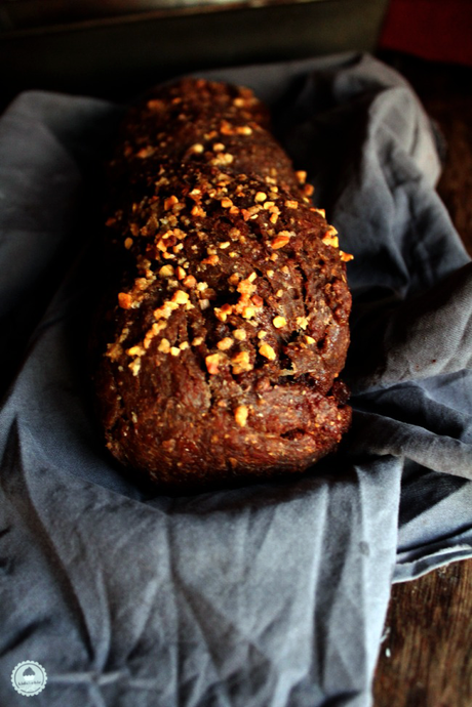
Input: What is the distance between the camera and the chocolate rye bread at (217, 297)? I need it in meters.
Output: 0.426 meters
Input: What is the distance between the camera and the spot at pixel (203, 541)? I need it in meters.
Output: 0.399 meters
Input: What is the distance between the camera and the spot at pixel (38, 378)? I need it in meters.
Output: 0.465 meters
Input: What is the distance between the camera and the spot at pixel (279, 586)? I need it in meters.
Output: 0.394 meters
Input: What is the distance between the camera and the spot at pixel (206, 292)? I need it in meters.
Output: 0.427 meters
